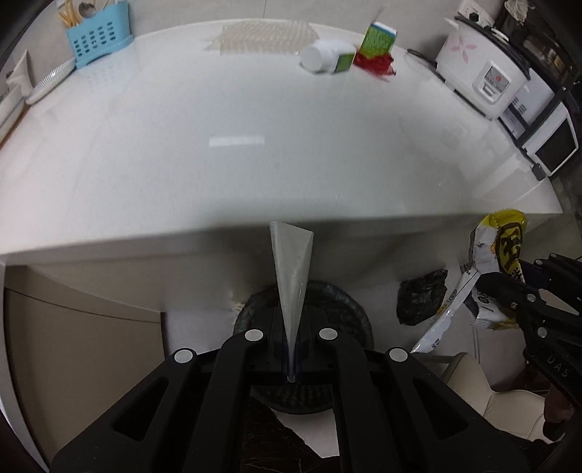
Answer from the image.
Need the closer of the surface at <293, 409> and the surface at <290, 161> to the camera. Answer in a sentence.
=> It's the surface at <290, 161>.
Out of the surface at <132, 88> and the surface at <142, 130>, which one is the farther away? Answer in a sentence.
=> That would be the surface at <132, 88>.
The surface at <192, 369> from the surface at <290, 161>, distance (inches)? Tell me briefly.
=> About 5.7 inches apart.
Please tell me the depth of the surface at <351, 143> as seen from the camera. I need it in inches. Answer in a sentence.
=> It's 7.0 inches away.
Using depth, how far is the surface at <351, 143> from the surface at <132, 88> (inches)? Tell me briefly.
=> 10.7 inches or so.
How much further away from here is the surface at <169, 135> than the surface at <192, 369> (inches)? Tell me briefly.
=> 3.8 inches.
